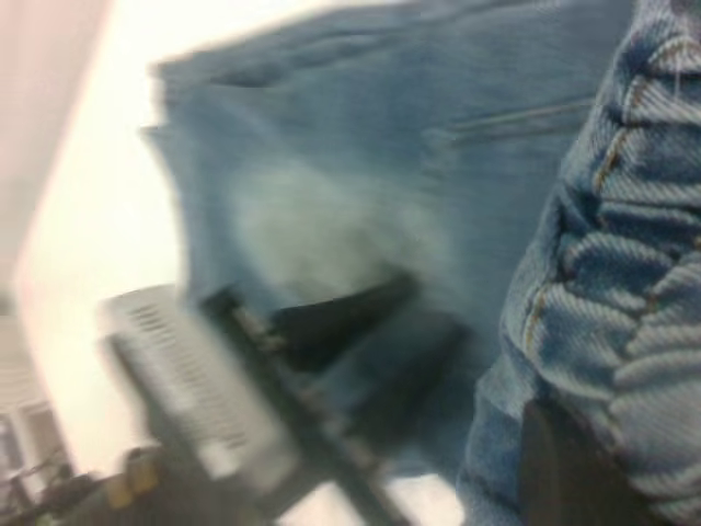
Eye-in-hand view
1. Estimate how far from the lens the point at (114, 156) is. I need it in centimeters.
53.6 centimeters
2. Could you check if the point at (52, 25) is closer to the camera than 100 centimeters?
yes
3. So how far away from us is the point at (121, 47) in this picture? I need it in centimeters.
48.2 centimeters
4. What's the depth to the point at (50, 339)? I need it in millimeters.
815 millimeters
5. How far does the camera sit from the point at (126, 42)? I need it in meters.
0.474 meters
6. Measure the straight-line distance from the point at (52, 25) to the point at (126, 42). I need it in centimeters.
9.9 centimeters
